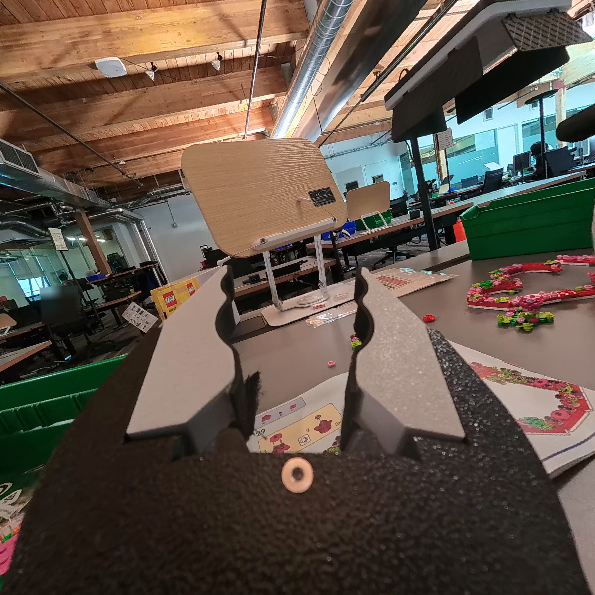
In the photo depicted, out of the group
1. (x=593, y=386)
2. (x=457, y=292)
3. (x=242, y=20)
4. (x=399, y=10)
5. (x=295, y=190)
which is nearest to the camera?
(x=593, y=386)

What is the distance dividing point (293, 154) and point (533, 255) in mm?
536

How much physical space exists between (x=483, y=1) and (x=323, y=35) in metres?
3.019

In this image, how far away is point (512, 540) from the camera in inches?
1.80

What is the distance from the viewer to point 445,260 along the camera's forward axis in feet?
2.117

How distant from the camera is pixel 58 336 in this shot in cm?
336.1

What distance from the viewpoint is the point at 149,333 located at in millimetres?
87

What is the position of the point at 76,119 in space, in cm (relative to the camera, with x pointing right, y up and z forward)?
(-308.5, 247.2, 357.2)

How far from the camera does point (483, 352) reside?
0.895ft

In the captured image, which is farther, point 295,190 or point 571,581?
point 295,190

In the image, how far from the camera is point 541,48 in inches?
16.02

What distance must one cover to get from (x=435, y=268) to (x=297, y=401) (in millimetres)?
502

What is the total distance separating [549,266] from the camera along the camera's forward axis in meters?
0.409

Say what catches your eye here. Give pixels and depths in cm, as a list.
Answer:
- yellow box (175, 296): 39.7 cm
- wooden book stand (263, 198): 53.3 cm
- instruction booklet (535, 417): 18.6 cm

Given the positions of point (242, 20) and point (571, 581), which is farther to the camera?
point (242, 20)

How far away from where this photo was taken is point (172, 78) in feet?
12.042

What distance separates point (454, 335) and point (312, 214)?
1.269 ft

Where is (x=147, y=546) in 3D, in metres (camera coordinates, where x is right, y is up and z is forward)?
(-0.024, -0.039, 0.041)
